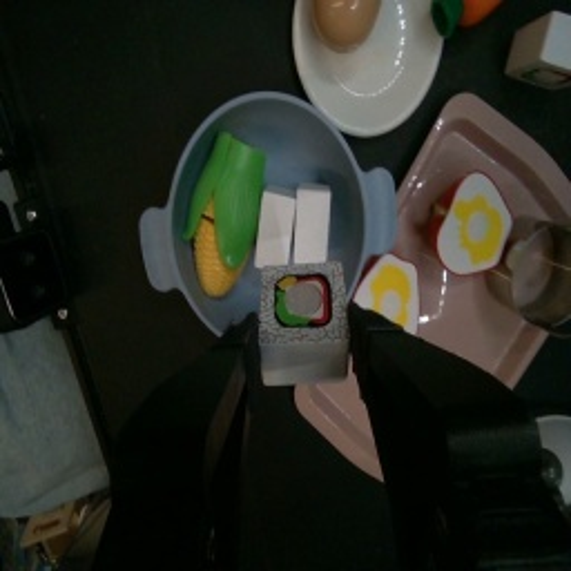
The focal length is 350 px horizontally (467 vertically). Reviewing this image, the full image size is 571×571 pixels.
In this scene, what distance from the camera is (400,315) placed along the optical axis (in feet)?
0.931

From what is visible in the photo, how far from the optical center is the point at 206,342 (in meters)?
0.329

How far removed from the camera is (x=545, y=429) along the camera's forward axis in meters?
0.324

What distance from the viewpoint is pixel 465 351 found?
0.319 meters
